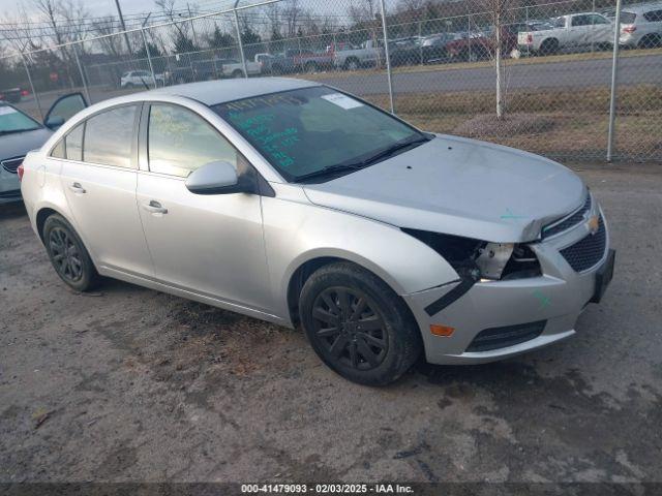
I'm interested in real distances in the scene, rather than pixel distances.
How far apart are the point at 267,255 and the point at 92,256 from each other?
2.01m

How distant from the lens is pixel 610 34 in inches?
316

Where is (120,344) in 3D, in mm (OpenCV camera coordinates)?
(-1514, 696, 4066)

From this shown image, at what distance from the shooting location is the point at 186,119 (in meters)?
3.75

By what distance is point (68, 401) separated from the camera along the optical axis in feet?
11.3

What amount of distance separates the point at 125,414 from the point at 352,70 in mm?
7239

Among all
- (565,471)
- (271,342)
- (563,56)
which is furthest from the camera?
(563,56)

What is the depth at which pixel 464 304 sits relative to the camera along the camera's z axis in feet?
8.96

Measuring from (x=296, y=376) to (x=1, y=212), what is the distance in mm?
7135

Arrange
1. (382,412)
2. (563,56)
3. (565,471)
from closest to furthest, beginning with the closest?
1. (565,471)
2. (382,412)
3. (563,56)

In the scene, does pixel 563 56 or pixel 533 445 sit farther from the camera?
pixel 563 56

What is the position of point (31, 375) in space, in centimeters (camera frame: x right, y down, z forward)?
(-201, 86, 380)

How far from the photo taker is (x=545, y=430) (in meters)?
2.73

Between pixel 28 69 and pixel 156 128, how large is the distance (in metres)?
15.5

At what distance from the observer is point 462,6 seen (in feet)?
28.4

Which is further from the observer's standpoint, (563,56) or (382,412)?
(563,56)

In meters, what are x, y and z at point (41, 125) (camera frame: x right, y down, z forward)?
(-4.59, -1.94, 8.97)

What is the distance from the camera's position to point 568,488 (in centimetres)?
239

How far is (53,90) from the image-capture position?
1789cm

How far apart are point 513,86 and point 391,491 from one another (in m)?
9.12

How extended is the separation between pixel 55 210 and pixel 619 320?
4.35m

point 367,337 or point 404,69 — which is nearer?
point 367,337

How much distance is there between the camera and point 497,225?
8.95ft
